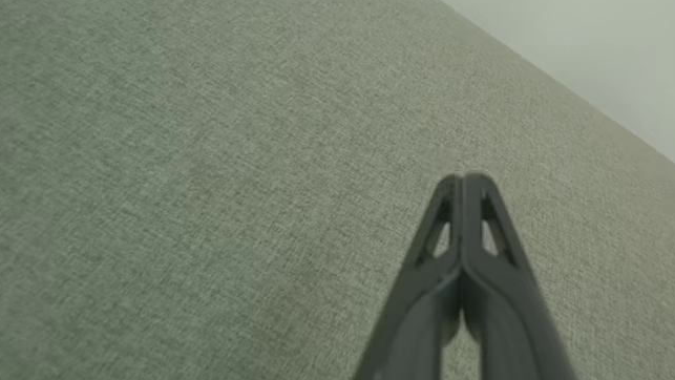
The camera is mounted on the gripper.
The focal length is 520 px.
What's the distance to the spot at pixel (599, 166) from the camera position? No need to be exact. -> Roughly 31 cm.
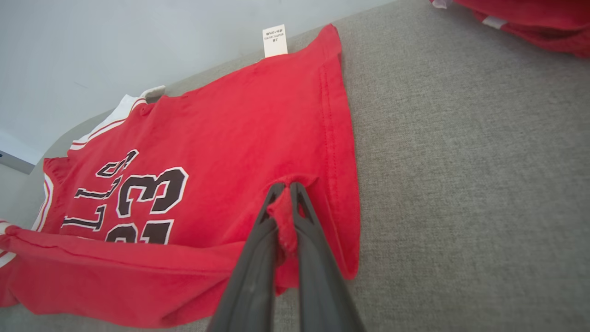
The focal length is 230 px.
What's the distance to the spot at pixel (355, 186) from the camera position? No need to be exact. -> Roughly 12 cm.
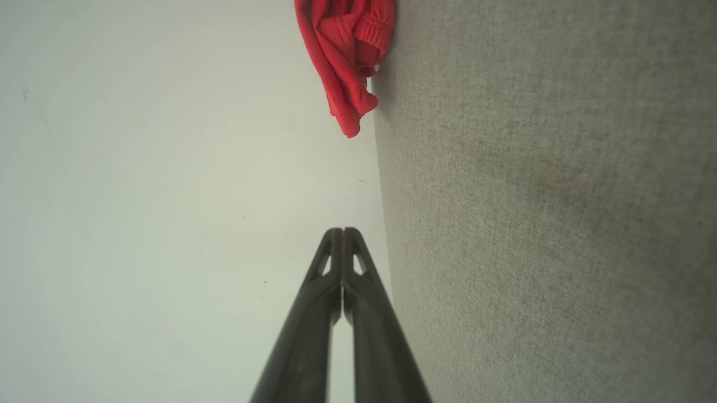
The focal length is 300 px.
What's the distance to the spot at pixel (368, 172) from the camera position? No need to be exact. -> Roughly 56 cm.
